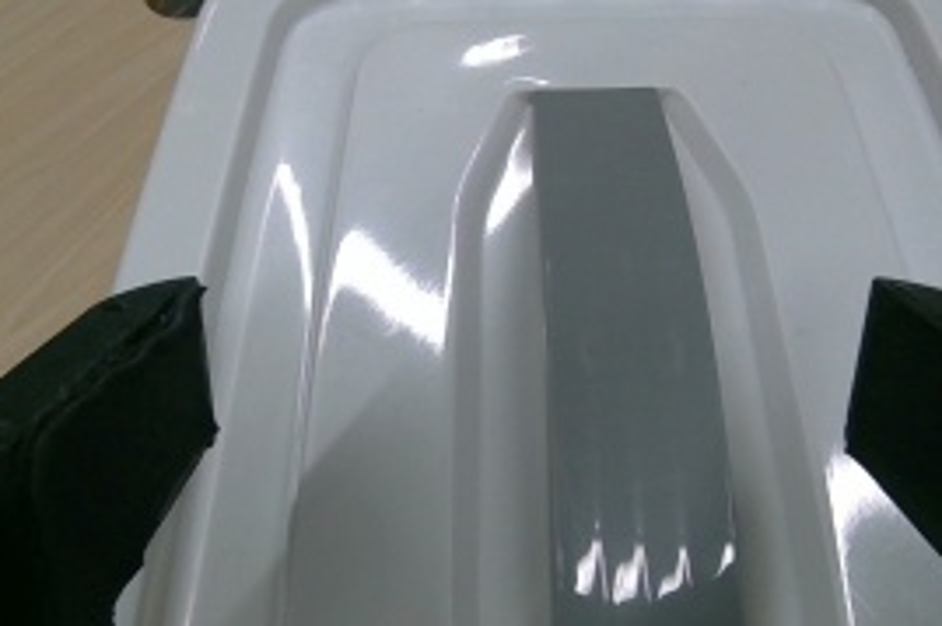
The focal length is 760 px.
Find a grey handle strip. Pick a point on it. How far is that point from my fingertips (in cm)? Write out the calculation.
Where the fingertips would meet: pixel (530, 327), depth ≈ 11.4 cm
Grey handle strip: pixel (649, 617), depth ≈ 9.7 cm
Forward = object depth − fingertip depth = 9.7 − 11.4 = -1.7 cm
Right of the fingertips ≈ 1.4 cm
Down from the fingertips ≈ 3.6 cm
Distance = √(forward² + right² + down²) = √((-1.7)² + 1.4² + 3.6²) = 4.2 cm
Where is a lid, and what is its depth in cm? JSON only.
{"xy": [355, 571], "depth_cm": 11.1}
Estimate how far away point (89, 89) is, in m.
0.34
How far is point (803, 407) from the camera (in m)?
0.12
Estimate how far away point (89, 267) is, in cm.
29.2
